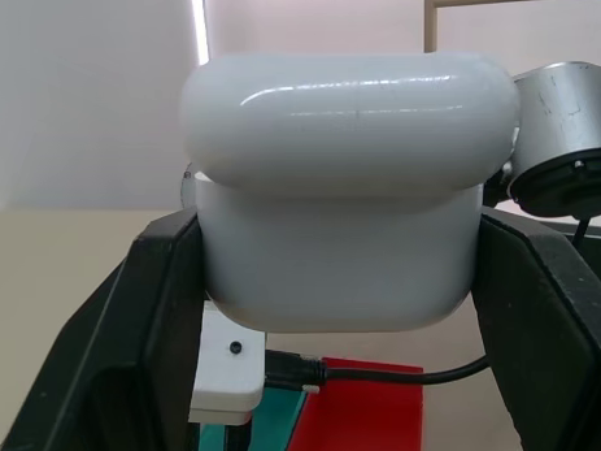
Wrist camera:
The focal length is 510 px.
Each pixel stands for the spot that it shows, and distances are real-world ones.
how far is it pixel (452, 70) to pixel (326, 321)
distance from pixel (452, 70) to pixel (326, 321) is roughly 5cm
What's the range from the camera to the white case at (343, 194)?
The white case at (343, 194) sits 8cm from the camera.
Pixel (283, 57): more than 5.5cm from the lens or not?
yes
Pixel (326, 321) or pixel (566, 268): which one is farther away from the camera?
Checking pixel (326, 321) against pixel (566, 268), the farther from the camera turns out to be pixel (326, 321).
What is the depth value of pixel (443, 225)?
The camera sees pixel (443, 225) at a depth of 8cm.
